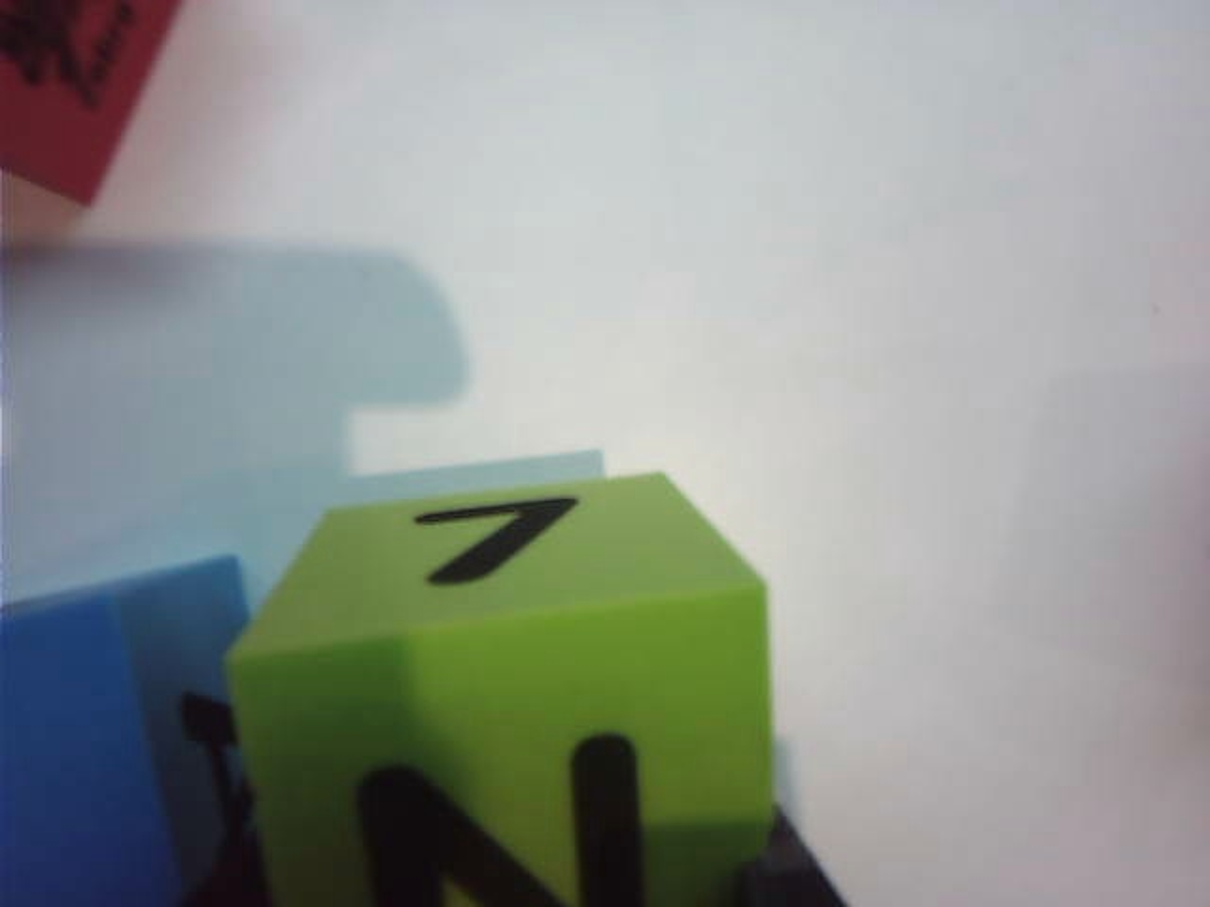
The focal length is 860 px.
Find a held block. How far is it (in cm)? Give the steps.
Pixel: (501, 701)
Edge pixels: (237, 736), (770, 688)
Apparent size = √((770 - 237)² + (736 - 688)²) = 535 px
Actual size ≈ 4.4 cm
Depth = focal length × actual size / apparent size = 860 × 4.4 / 535 = 7.1 cm
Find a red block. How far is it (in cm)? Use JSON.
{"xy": [76, 78], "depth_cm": 12.7}
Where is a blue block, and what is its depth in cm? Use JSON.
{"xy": [95, 739], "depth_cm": 9.8}
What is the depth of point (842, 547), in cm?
16.5
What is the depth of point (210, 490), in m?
0.148
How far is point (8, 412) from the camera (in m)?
0.143
